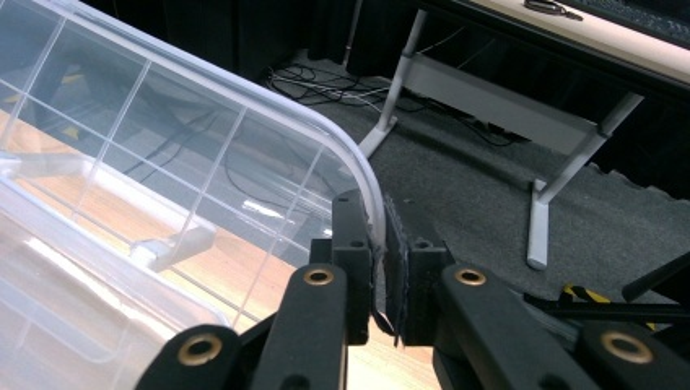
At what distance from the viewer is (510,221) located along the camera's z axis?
140.8 centimetres

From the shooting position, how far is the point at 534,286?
47.83 inches

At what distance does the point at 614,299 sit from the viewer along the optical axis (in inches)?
48.98

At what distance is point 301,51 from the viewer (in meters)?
1.953

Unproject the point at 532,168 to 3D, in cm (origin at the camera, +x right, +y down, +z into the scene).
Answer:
(89.2, -12.7, 166.5)

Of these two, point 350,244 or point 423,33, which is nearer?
point 350,244

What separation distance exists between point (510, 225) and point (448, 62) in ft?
2.514

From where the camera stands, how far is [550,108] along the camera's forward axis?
1.288m

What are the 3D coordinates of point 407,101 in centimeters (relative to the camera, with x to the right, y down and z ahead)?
(33.4, -49.4, 186.4)

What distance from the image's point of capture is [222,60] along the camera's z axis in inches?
54.48

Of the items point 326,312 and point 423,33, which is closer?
point 326,312

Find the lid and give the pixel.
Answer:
(163, 147)

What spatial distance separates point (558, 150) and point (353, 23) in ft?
3.657

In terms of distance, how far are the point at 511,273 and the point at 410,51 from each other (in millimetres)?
892

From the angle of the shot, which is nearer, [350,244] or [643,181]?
[350,244]

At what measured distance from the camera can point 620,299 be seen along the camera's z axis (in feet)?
4.103

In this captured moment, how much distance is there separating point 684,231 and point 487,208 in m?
0.971

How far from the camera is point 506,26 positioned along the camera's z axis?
0.722m
